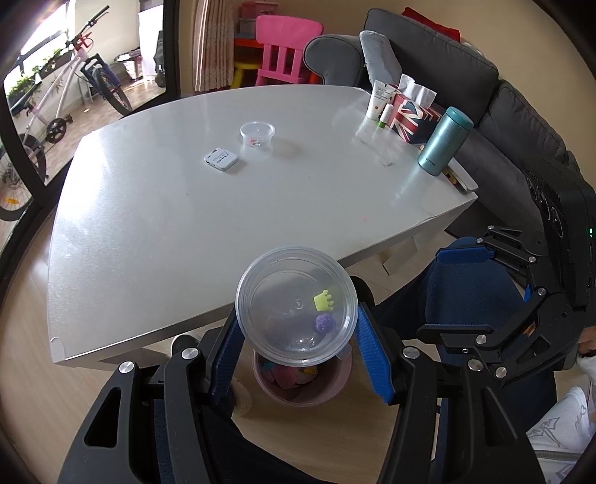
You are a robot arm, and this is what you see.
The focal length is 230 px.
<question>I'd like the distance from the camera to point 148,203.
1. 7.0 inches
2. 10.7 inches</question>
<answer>2. 10.7 inches</answer>
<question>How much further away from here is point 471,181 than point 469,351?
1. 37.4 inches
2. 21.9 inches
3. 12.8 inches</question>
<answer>3. 12.8 inches</answer>
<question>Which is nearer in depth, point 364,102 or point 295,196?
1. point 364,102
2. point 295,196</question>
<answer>2. point 295,196</answer>
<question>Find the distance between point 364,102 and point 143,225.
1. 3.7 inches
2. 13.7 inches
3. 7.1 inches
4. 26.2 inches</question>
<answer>4. 26.2 inches</answer>
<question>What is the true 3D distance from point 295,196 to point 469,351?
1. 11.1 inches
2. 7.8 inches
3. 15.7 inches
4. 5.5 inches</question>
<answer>1. 11.1 inches</answer>
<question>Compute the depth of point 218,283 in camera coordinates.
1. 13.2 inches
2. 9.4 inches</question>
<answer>2. 9.4 inches</answer>
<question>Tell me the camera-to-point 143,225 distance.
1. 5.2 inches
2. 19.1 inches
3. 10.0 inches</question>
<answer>3. 10.0 inches</answer>
